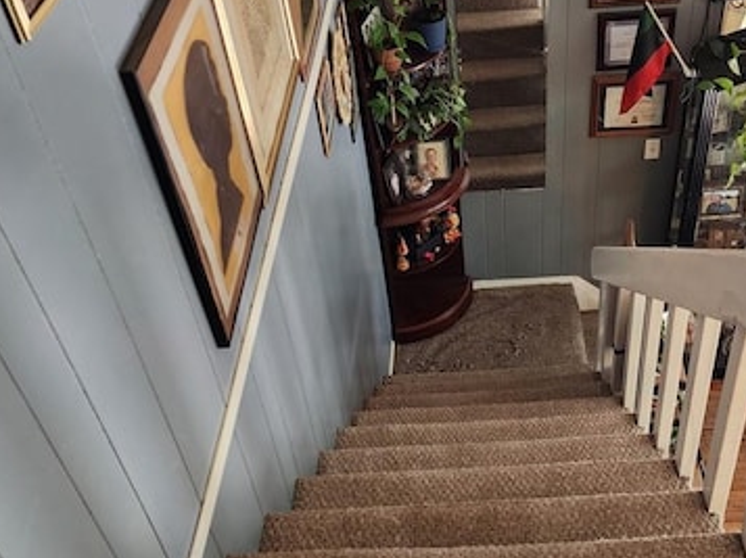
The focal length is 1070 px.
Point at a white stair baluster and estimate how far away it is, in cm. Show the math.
Position in the image: (696, 393)
Endpoints: (684, 477), (709, 318)
Size in pixels = √((709 − 684)² + (477 − 318)²) = 161 px
Actual size ≈ 49.9 cm
Depth = focal length × actual size ÷ size in pixels = 1070 × 49.9 ÷ 161 = 331.6 cm
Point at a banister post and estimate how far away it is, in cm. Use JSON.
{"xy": [732, 419], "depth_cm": 296.0}
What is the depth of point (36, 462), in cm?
227.9
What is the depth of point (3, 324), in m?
2.211
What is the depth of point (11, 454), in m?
2.212
